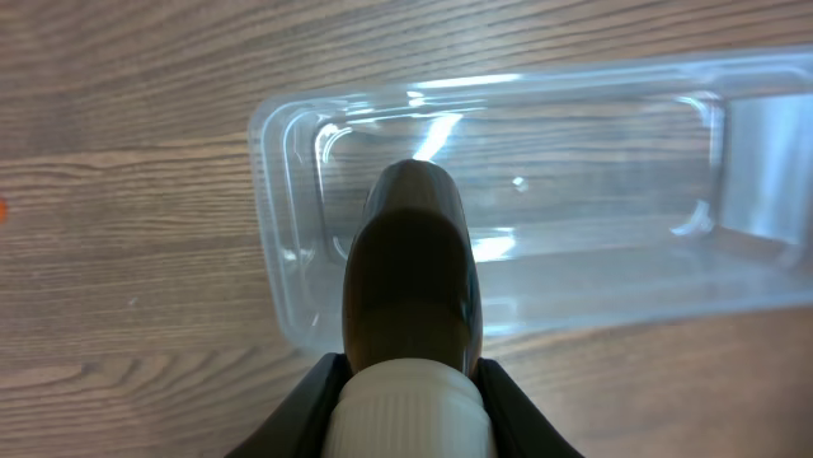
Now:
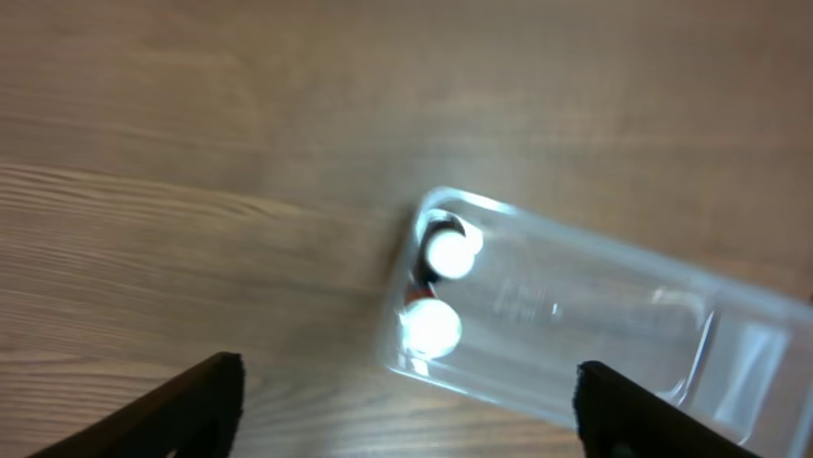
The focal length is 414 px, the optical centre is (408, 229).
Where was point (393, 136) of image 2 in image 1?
[219, 25]
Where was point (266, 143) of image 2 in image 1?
[62, 79]
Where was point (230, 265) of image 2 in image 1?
[85, 241]
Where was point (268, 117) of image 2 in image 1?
[51, 42]
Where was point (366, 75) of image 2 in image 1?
out of view
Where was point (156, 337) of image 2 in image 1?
[39, 339]
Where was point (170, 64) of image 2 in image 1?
out of view
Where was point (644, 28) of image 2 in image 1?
out of view
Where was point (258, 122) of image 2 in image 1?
[41, 53]
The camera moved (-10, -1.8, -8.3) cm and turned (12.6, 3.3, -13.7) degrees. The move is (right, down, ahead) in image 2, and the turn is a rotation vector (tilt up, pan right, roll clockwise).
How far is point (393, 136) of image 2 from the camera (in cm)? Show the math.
Same point in image 1: (219, 25)
Lens distortion: small
With the camera's turn undone = (219, 25) rotated by (-12.6, -3.3, 13.7) degrees = (248, 87)
Shift in x = 248 - 393 = -145 px
Pixels from centre = 248 - 408 = -160 px
Depth = (focal length × move right - pixels from centre × move ahead) / shift = (414 × (-10) - (-160) × (-8.3)) / (-145) = (-4140 - 1328) / (-145) = -5468 / (-145) = 37.7 cm
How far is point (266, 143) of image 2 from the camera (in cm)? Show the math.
Same point in image 1: (62, 79)
Lens distortion: small
With the camera's turn undone = (62, 79) rotated by (-12.6, -3.3, 13.7) degrees = (82, 94)
Shift in x = 82 - 266 = -184 px
Pixels from centre = 82 - 408 = -326 px
Depth = (focal length × move right - pixels from centre × move ahead) / shift = (414 × (-10) - (-326) × (-8.3)) / (-184) = (-4140 - 2705.8) / (-184) = -6845.8 / (-184) = 37.2 cm
